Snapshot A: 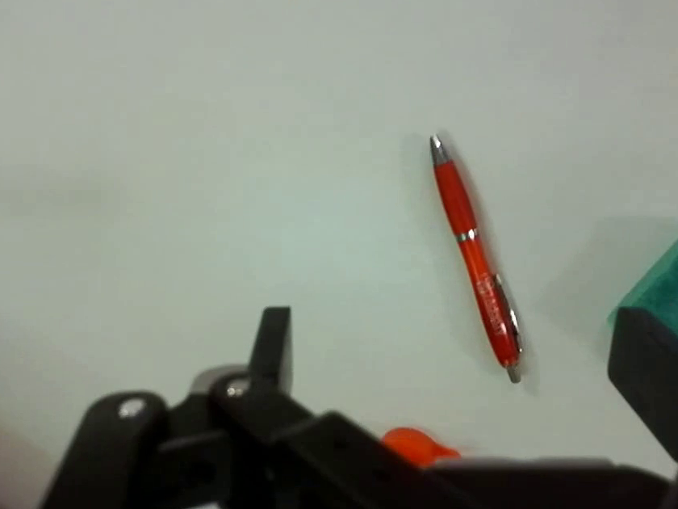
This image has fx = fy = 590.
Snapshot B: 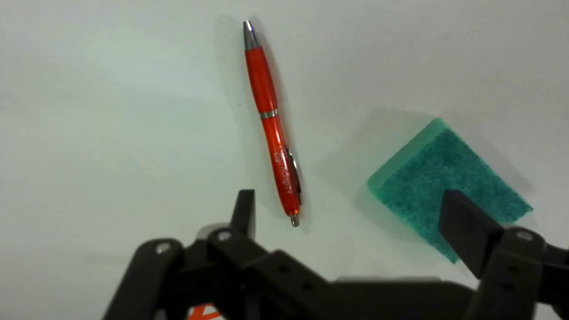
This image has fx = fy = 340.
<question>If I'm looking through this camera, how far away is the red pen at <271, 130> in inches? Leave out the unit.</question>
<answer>8.7</answer>
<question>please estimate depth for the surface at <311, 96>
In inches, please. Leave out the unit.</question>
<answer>8.6</answer>
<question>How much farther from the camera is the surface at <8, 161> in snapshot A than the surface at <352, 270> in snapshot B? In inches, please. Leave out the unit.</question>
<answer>6.1</answer>
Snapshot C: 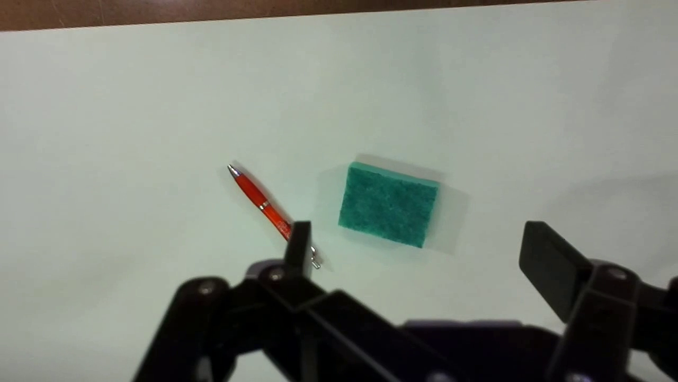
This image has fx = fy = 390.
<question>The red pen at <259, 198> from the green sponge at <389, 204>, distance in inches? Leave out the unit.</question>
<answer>5.3</answer>
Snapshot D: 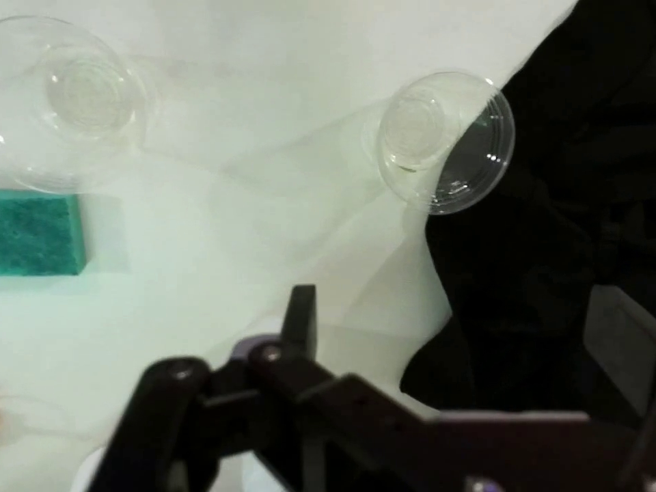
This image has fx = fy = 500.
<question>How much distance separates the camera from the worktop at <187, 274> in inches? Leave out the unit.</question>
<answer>16.6</answer>
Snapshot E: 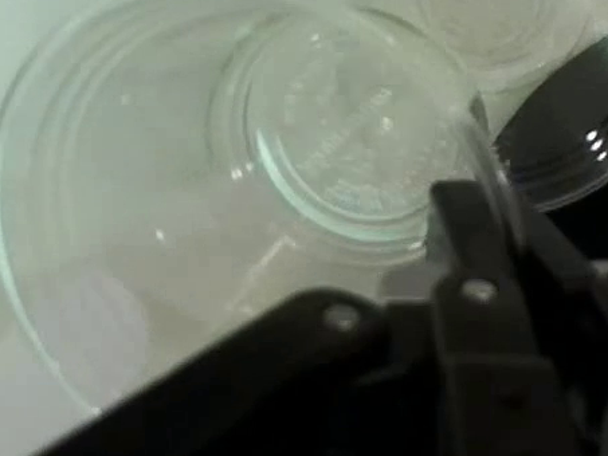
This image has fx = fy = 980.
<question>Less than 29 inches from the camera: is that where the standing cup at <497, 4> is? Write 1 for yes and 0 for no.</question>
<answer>1</answer>
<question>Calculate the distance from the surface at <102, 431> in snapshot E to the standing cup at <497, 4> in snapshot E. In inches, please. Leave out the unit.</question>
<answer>11.0</answer>
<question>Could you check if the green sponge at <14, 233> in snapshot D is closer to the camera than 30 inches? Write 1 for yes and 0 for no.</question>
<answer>1</answer>
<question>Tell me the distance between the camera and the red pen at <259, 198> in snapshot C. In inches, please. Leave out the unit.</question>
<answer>15.5</answer>
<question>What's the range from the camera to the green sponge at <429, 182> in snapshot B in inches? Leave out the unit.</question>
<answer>8.5</answer>
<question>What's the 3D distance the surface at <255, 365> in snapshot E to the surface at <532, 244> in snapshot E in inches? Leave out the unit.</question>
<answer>2.0</answer>
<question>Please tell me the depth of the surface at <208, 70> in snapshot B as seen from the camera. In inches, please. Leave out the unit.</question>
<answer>8.5</answer>
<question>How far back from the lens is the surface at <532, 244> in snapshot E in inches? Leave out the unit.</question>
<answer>5.7</answer>
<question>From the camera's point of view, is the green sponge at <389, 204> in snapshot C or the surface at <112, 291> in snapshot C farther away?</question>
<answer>surface at <112, 291> in snapshot C</answer>
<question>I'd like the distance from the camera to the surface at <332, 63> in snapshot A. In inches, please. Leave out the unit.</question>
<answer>12.6</answer>
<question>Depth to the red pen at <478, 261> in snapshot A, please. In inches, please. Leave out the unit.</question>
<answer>12.2</answer>
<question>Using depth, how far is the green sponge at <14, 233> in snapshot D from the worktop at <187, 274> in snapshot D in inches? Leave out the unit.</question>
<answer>4.8</answer>
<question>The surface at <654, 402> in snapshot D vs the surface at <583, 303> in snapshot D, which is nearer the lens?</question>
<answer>surface at <654, 402> in snapshot D</answer>
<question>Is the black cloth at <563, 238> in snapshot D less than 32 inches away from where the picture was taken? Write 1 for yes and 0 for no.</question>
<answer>1</answer>
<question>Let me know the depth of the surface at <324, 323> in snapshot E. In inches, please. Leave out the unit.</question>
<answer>4.7</answer>
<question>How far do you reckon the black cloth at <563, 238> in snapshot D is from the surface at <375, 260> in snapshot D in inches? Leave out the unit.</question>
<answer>6.1</answer>
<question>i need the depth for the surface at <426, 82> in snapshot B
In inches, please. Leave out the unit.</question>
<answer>8.2</answer>
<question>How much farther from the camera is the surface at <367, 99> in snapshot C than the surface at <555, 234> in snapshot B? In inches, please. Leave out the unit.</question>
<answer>4.1</answer>
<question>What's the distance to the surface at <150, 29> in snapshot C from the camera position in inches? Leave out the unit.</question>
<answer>14.7</answer>
